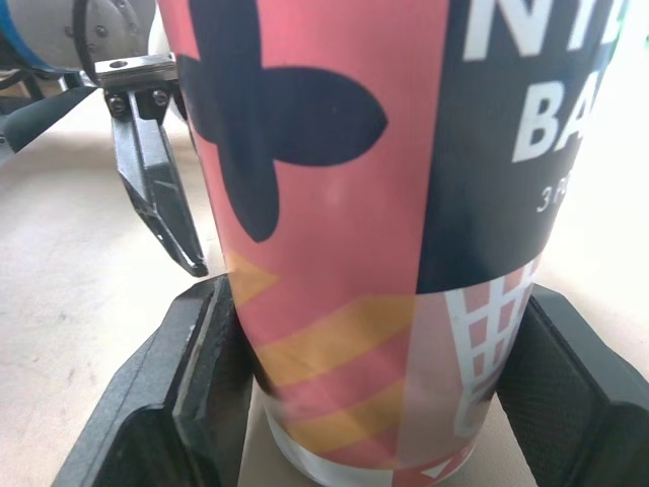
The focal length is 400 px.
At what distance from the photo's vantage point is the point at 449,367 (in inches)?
2.37

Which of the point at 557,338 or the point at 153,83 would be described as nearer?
the point at 557,338

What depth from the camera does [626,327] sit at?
4.65 inches

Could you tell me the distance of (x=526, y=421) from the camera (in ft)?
0.236

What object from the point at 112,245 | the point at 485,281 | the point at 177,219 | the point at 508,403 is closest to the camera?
the point at 485,281

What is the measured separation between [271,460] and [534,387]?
0.183ft

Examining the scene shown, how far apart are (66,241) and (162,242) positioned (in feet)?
0.240

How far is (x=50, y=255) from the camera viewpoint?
146mm

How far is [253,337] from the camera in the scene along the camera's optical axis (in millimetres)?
67

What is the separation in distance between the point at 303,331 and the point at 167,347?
0.072ft

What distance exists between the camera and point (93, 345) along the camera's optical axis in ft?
0.370

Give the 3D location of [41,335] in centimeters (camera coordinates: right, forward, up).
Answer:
(-8.4, 11.5, -2.6)

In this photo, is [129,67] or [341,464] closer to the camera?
[341,464]

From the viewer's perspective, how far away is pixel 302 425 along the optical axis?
7.0 cm

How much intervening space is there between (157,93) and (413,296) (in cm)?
12.0

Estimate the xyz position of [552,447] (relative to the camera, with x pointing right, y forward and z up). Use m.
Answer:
(0.038, 0.065, -0.034)

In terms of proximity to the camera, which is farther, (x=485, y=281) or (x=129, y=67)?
(x=129, y=67)

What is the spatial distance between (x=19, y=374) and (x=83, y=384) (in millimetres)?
18

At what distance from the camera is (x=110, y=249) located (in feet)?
0.488

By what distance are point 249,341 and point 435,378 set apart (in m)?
0.032

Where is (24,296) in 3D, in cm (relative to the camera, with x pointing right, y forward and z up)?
(-9.9, 12.8, -1.7)

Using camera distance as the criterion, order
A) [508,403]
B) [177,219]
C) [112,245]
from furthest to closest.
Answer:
[112,245], [177,219], [508,403]

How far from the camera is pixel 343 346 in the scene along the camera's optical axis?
58mm
